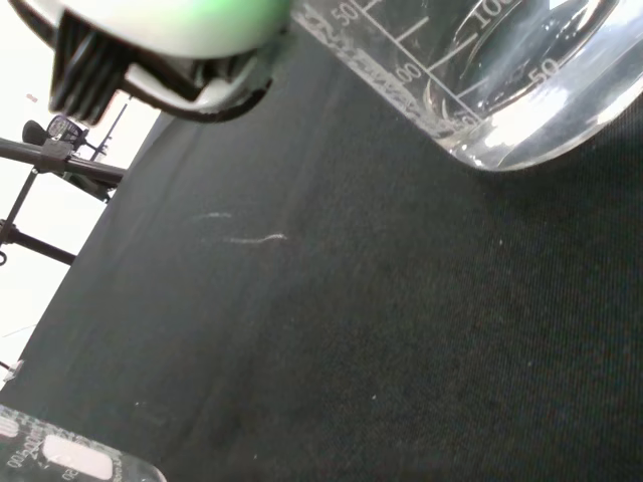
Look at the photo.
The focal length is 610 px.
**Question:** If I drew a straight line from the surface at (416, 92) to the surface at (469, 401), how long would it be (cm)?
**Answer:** 6.7 centimeters.

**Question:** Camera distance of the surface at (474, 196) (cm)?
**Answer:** 15.6 centimeters.

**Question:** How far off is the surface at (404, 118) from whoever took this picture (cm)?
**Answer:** 21.2 centimeters.

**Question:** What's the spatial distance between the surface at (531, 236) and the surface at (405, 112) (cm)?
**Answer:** 4.1 centimeters.

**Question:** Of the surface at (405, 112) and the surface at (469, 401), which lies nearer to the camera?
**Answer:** The surface at (469, 401).

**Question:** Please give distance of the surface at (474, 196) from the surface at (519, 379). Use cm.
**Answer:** 5.5 centimeters.

